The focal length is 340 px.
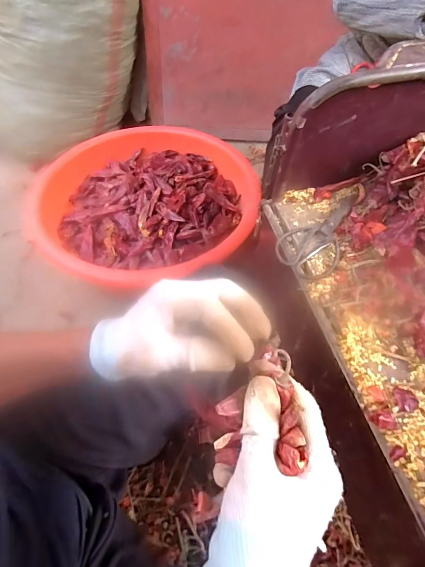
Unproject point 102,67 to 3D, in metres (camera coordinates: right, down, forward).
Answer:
(-0.348, -0.685, 0.957)

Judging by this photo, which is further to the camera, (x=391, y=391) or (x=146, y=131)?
(x=146, y=131)

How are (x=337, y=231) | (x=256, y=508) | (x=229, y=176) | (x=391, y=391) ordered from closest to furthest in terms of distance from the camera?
1. (x=256, y=508)
2. (x=391, y=391)
3. (x=337, y=231)
4. (x=229, y=176)

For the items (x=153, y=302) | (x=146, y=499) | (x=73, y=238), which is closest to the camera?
(x=153, y=302)

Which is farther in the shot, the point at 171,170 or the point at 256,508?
the point at 171,170

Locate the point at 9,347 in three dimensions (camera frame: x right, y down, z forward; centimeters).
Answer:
(-19.9, 5.8, 34.1)

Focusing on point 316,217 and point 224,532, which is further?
point 316,217

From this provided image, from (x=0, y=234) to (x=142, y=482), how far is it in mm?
807

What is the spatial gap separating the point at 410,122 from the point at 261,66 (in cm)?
72.5

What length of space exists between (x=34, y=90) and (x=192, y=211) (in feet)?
2.351

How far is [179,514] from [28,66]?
1201 mm

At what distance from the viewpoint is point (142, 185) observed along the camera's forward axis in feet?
2.887

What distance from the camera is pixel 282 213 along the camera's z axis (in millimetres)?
608

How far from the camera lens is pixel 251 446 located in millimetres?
252

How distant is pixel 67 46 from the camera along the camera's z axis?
34.53 inches

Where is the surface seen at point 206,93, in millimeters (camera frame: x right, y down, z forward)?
(-23, -720, 1181)

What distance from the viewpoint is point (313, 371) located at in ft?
2.622

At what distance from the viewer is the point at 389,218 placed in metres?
0.591

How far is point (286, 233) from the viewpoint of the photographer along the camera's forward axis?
0.580 metres

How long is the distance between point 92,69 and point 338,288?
0.977 m

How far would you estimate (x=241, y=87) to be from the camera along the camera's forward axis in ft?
3.764

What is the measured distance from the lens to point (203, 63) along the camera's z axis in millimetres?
1074

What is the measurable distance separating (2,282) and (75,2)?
2.660 feet
